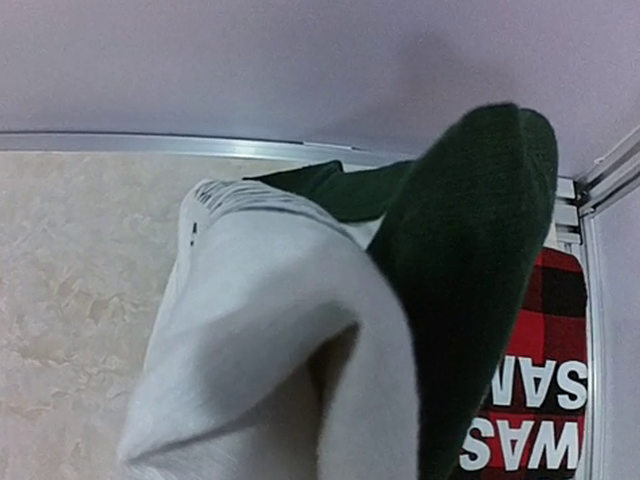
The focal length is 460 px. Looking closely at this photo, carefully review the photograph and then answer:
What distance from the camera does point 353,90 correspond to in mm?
322

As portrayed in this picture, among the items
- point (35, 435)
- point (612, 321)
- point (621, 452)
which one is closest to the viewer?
point (35, 435)

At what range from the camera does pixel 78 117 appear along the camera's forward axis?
36.4cm

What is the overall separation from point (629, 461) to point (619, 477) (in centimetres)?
2.1

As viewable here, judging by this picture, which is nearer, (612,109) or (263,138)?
(612,109)

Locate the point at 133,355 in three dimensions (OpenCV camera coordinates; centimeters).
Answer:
(-14.4, 8.8, 32.5)

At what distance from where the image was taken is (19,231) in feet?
1.156

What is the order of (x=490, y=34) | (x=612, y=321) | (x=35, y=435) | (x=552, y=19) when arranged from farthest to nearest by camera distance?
(x=612, y=321)
(x=35, y=435)
(x=490, y=34)
(x=552, y=19)

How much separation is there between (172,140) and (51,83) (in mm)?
120

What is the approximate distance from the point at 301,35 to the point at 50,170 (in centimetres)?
26.6

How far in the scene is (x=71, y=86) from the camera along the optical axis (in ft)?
1.060

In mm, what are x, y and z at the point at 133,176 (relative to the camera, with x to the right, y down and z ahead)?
(-162, -56, 373)

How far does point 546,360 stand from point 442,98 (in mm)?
209

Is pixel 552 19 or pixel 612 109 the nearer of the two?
pixel 552 19

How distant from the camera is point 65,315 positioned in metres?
0.331

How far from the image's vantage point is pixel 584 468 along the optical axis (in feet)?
1.135

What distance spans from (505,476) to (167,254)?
306 millimetres

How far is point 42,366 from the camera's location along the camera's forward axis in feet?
1.037

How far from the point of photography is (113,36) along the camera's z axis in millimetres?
273

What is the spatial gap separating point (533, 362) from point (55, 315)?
37.4cm

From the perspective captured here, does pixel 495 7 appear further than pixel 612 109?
No

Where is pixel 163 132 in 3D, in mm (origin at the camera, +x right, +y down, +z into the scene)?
(-141, -97, 388)

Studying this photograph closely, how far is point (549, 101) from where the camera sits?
0.305m
